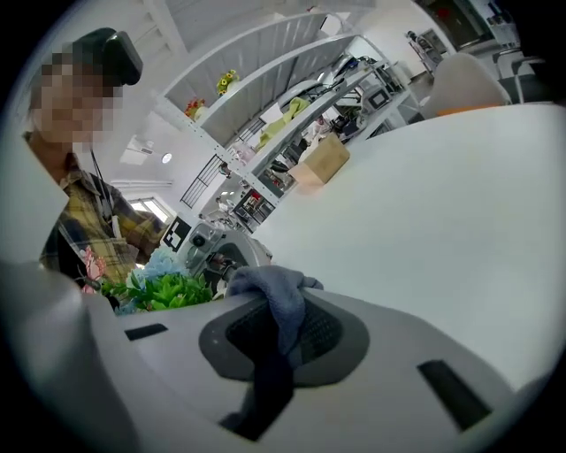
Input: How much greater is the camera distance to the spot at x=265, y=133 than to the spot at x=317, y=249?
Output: ~70.0 cm
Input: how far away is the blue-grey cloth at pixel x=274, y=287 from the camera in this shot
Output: ~8.4 cm
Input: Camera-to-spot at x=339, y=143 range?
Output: ~31.5 cm
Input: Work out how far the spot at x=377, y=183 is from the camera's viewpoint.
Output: ~17.8 cm
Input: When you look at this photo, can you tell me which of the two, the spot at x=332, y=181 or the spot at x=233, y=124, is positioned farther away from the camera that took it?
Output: the spot at x=233, y=124
